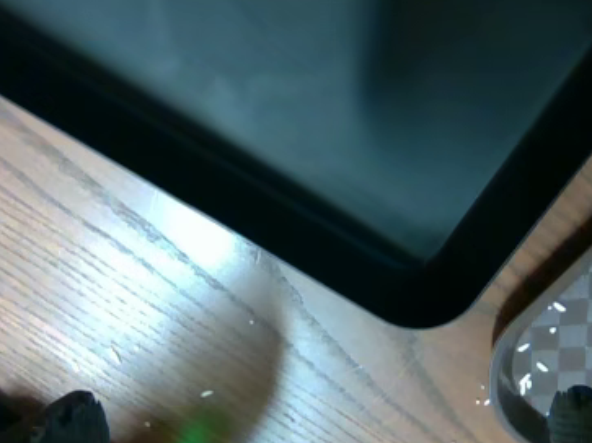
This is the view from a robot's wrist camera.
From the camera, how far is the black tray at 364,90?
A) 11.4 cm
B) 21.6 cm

B

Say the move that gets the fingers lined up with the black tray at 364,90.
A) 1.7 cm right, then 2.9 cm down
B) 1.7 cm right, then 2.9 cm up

B

